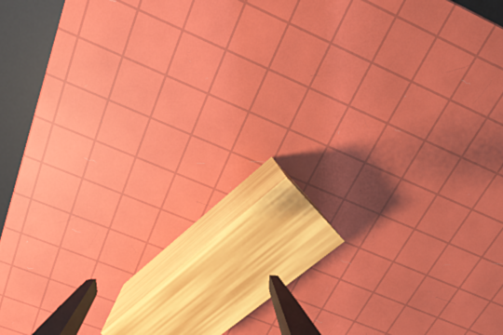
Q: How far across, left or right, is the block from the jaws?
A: 0.020 m to the right, roughly.
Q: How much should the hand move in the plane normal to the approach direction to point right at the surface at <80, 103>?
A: That's 0.076 m to the left and 0.061 m up.
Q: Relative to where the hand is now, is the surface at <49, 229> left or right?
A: For the surface at <49, 229>, it's left.
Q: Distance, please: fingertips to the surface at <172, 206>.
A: Estimated at 0.111 m.
